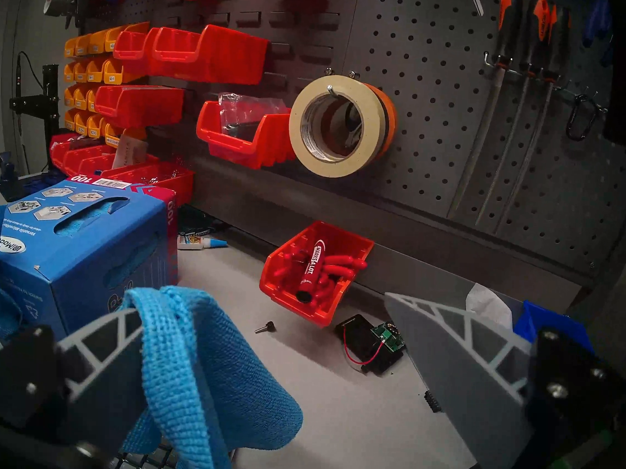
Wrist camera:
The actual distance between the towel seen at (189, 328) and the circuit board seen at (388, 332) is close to 36.8 cm.
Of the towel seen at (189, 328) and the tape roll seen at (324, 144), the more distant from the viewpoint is the tape roll.
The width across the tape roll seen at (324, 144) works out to 11.6 cm.
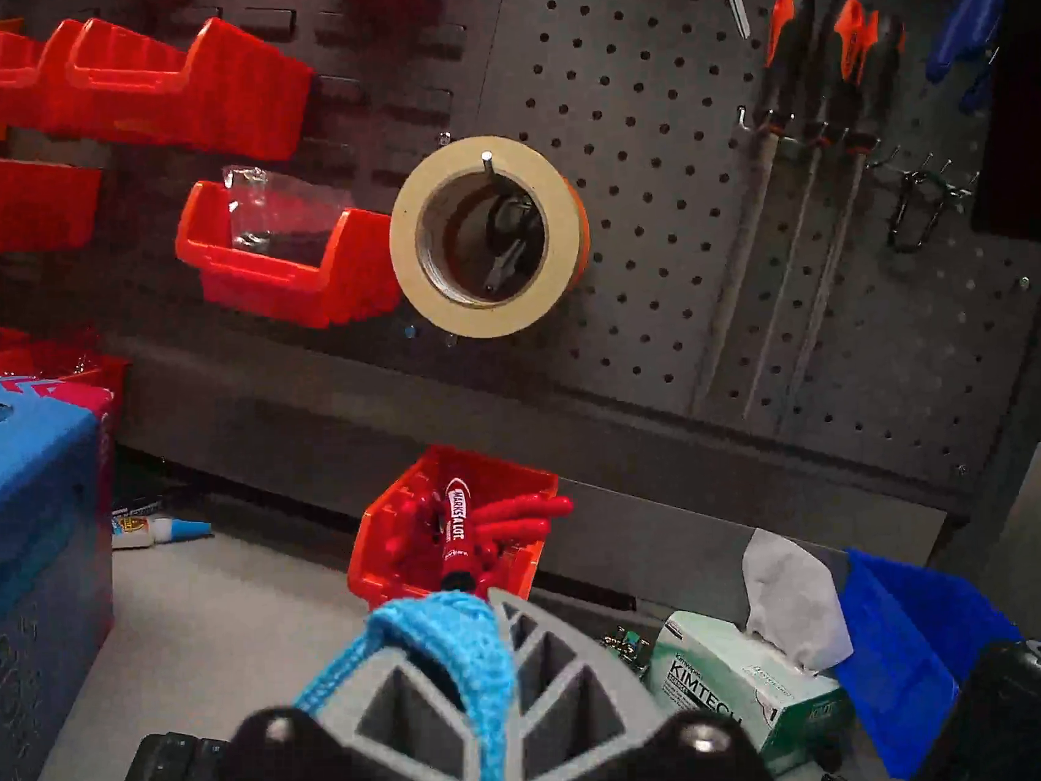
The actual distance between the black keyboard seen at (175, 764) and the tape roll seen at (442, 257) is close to 34.2 cm.
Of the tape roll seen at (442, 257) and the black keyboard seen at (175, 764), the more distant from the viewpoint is the tape roll.
